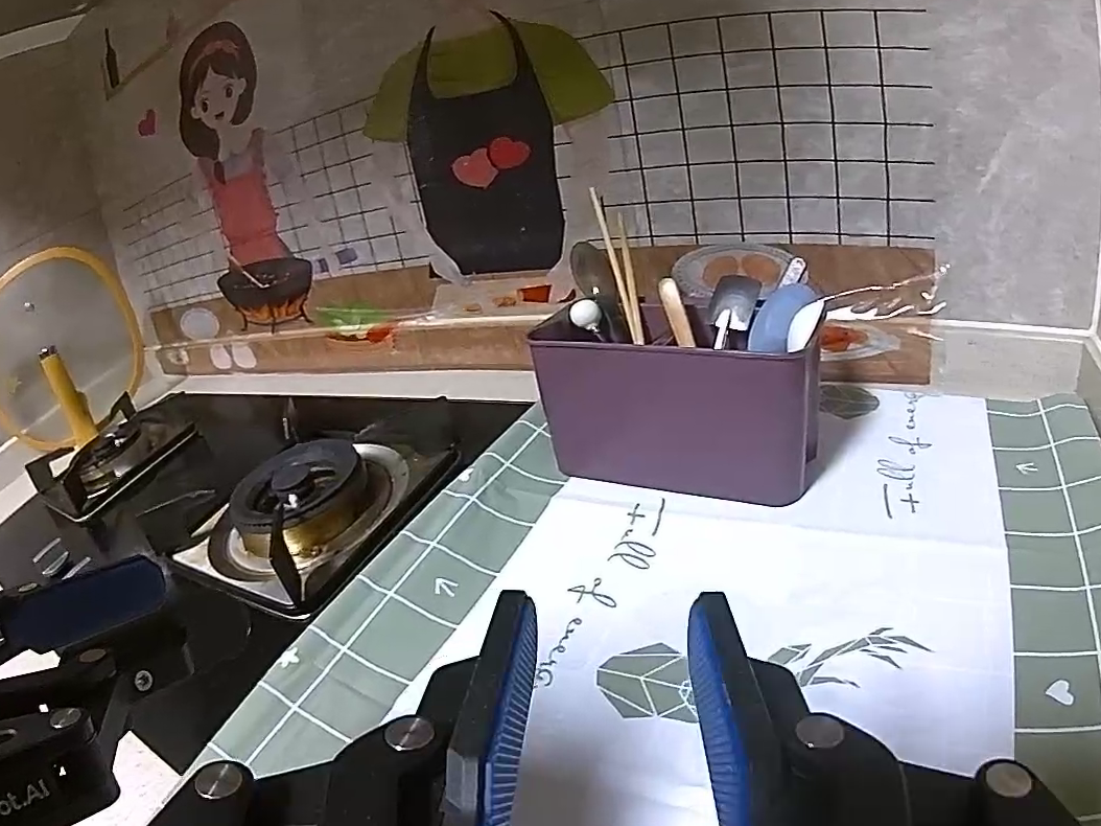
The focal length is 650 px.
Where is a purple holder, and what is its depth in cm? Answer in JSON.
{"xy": [656, 417], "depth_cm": 40.8}
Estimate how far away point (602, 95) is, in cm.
48.5
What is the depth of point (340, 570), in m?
0.393
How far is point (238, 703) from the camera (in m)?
0.312
